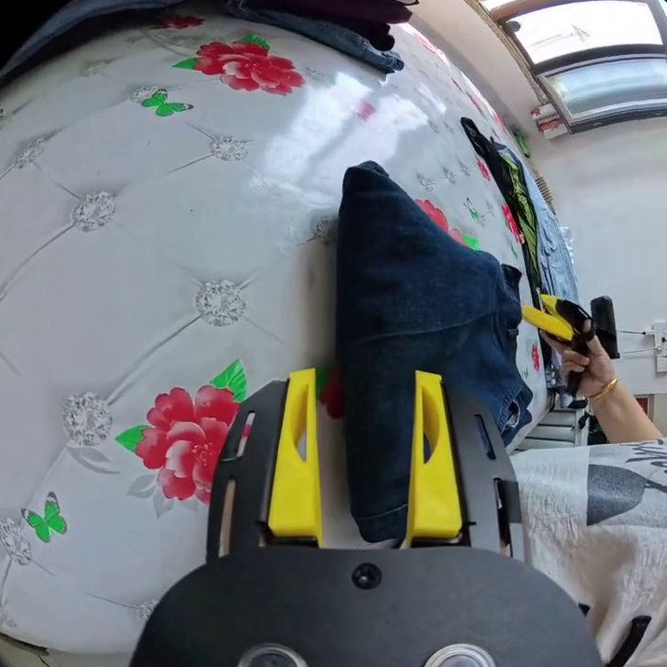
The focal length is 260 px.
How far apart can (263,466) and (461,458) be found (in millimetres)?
64

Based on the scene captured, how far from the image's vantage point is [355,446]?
0.612 feet

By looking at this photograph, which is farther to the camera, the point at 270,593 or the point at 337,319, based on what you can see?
the point at 337,319

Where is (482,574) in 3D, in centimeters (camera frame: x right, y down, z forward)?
(3.0, 5.1, 3.4)

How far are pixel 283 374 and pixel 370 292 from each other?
0.095 meters

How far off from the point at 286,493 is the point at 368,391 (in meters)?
0.129

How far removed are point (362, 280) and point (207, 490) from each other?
195 millimetres

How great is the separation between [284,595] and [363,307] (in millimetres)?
185

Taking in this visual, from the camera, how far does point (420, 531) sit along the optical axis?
0.173 feet

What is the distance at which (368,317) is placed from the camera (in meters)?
0.200

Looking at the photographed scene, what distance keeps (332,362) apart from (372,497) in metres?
0.121

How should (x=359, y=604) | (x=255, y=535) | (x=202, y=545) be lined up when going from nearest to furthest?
1. (x=359, y=604)
2. (x=255, y=535)
3. (x=202, y=545)

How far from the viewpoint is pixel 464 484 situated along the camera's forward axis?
0.203 ft

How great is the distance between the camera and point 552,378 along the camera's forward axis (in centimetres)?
77.0

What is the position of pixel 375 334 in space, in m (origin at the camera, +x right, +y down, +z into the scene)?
(0.031, 0.000, 0.196)

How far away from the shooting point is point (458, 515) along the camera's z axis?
0.054 metres

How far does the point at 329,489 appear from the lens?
0.690 ft

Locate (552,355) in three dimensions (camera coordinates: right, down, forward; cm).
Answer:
(81.0, 5.8, 75.4)

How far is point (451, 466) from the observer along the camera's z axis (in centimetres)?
6.8

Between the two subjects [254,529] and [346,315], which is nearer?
[254,529]

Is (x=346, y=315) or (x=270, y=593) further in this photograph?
(x=346, y=315)

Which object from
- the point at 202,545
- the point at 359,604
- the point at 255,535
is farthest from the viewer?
the point at 202,545

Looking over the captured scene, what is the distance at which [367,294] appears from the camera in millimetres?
204
